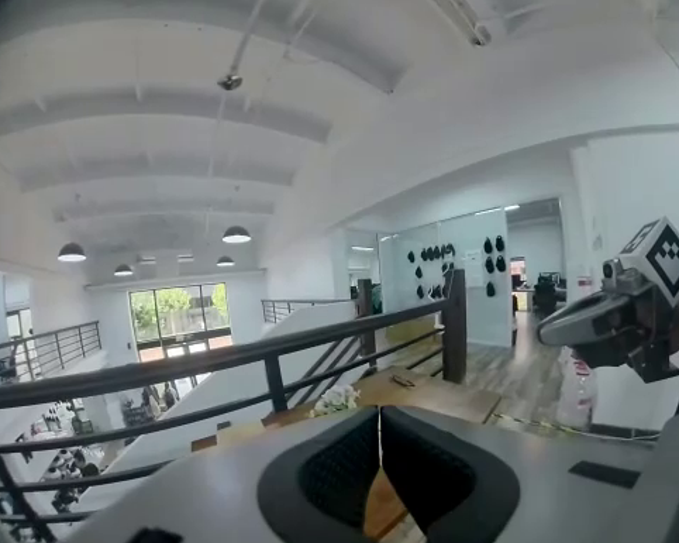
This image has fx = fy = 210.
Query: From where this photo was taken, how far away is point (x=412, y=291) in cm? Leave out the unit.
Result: 441
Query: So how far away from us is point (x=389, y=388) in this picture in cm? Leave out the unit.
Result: 83
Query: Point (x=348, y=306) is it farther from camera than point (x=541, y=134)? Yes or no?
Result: yes
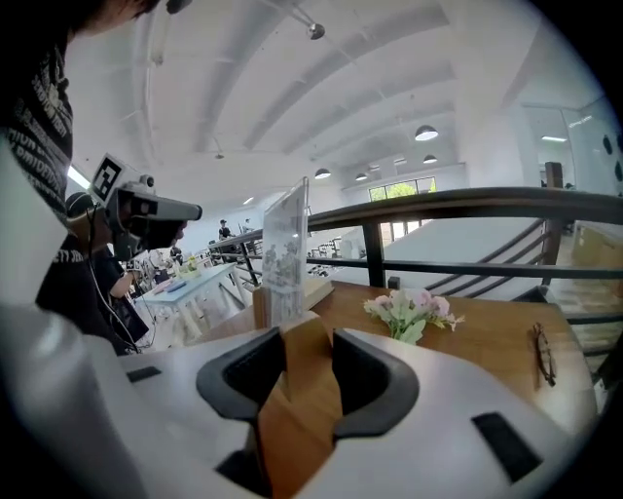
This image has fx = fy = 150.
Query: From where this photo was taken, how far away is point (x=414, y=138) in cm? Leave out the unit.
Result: 378
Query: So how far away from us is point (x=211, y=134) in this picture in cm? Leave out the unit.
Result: 254
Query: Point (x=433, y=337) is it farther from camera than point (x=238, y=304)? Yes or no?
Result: no
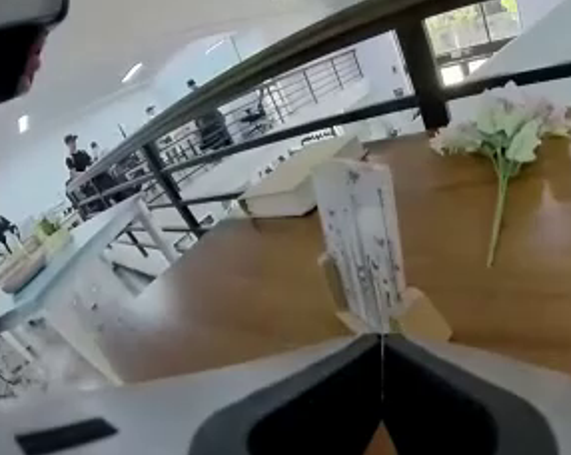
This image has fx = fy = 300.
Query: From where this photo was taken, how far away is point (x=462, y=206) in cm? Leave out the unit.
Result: 29
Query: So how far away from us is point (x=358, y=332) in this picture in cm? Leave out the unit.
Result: 24
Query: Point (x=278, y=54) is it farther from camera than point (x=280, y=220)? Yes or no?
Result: yes
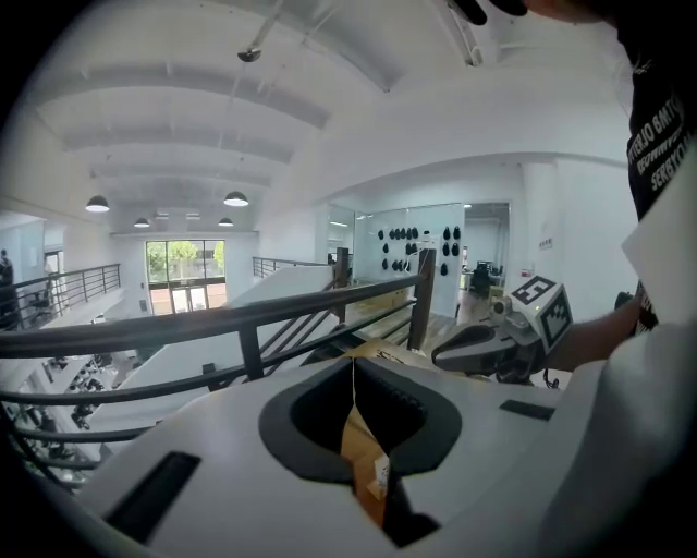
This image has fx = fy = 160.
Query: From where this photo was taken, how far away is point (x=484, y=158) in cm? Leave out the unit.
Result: 107
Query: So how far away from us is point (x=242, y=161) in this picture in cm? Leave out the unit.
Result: 297
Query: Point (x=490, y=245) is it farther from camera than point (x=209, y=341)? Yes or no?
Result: yes
